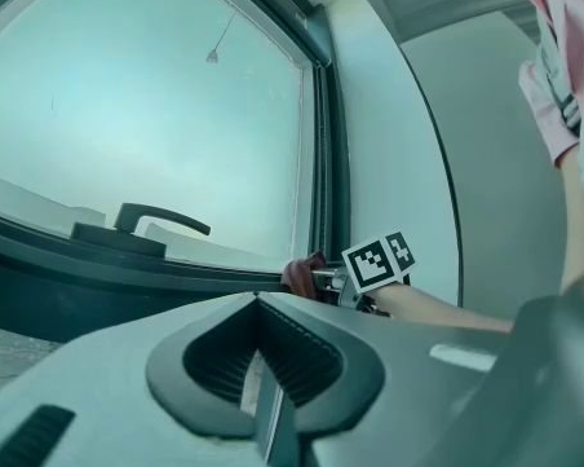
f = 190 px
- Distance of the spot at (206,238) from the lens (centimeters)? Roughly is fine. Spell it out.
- Thirty-one centimetres.
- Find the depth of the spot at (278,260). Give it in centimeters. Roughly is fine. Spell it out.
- Forty-six centimetres.
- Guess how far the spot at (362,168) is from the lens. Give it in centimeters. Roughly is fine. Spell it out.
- Fifty-five centimetres.
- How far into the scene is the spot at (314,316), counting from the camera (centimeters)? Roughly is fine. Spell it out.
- Nine centimetres.
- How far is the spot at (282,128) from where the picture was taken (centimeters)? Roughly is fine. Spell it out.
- Fifty centimetres.
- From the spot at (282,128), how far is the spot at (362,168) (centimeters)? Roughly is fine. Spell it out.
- Twenty-six centimetres.
